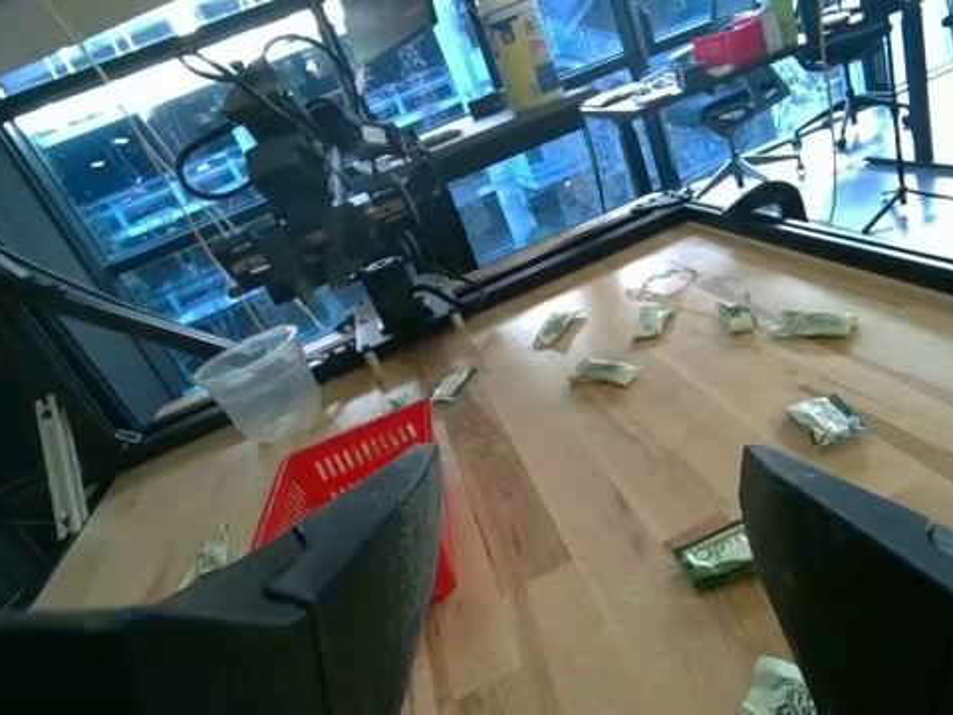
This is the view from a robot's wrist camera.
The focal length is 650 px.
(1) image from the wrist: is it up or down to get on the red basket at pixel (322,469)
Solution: down
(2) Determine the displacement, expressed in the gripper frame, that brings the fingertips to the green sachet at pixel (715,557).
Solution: 3 in to the right, 6 in down, 6 in forward
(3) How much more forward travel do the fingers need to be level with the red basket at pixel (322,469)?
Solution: about 12 in
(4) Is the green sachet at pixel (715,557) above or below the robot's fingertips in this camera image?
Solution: below
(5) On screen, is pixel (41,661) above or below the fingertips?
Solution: below
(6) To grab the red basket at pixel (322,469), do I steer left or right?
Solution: left
